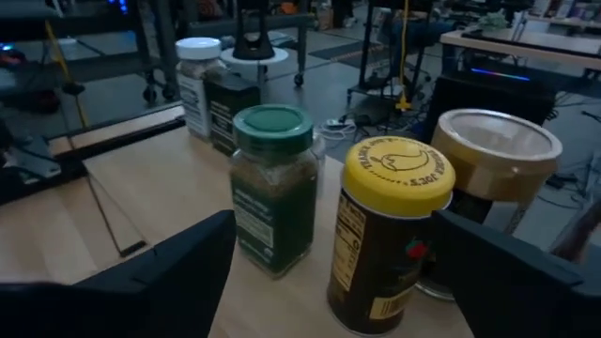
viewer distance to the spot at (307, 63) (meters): 3.86
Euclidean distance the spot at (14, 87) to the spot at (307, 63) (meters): 2.83
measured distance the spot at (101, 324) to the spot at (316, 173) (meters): 0.15
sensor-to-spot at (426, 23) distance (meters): 2.36
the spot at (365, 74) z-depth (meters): 3.08
